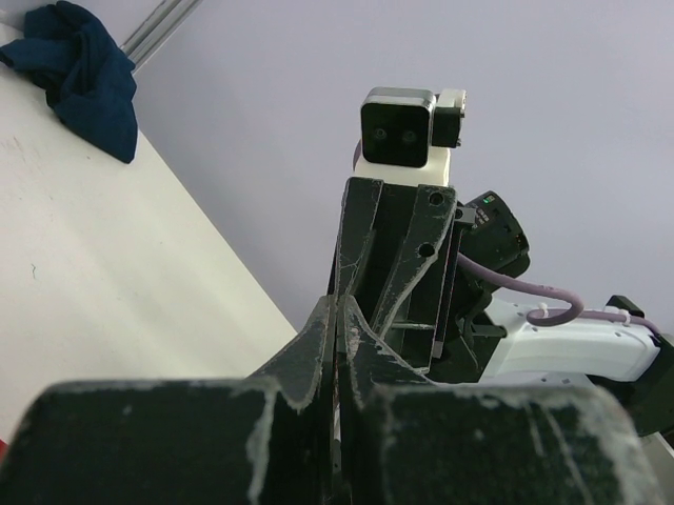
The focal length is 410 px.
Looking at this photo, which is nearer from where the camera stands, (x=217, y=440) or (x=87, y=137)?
(x=217, y=440)

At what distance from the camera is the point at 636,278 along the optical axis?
68.5 centimetres

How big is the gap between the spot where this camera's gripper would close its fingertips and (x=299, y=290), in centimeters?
64.4

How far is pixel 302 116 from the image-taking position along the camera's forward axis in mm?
734

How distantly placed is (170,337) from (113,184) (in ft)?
0.784

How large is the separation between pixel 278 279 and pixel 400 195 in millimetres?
585

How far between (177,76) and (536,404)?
87.1 centimetres

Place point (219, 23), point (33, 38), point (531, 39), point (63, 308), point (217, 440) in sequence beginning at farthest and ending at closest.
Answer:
point (219, 23), point (531, 39), point (33, 38), point (63, 308), point (217, 440)

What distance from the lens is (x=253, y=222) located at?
0.780 metres

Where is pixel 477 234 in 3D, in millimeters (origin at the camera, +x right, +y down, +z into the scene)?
(96, -13, 296)

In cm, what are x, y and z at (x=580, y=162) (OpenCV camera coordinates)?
(39.1, -14.7, 67.2)

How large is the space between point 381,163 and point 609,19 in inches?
24.26

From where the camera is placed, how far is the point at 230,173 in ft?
2.537

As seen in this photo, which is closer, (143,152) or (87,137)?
(87,137)

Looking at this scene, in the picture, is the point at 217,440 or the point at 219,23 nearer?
the point at 217,440

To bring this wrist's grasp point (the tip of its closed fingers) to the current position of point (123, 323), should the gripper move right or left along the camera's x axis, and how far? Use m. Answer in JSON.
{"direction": "left", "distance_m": 0.223}

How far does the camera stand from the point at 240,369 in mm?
529

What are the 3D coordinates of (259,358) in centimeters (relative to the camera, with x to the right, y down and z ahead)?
(-11.9, 15.1, 58.3)

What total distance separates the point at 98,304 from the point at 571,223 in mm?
697

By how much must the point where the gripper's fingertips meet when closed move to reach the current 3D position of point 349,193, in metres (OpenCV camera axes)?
(0.005, -0.052, 0.083)

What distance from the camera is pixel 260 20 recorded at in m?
0.720

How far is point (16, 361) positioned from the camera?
1.010 feet

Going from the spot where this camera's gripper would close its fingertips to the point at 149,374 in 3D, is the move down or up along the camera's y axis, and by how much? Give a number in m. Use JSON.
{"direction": "down", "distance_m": 0.102}

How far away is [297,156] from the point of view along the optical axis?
747mm

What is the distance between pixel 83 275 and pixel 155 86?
0.504m

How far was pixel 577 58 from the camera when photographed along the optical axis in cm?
64.7

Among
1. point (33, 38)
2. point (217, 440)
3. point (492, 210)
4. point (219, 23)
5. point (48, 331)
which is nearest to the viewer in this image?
point (217, 440)
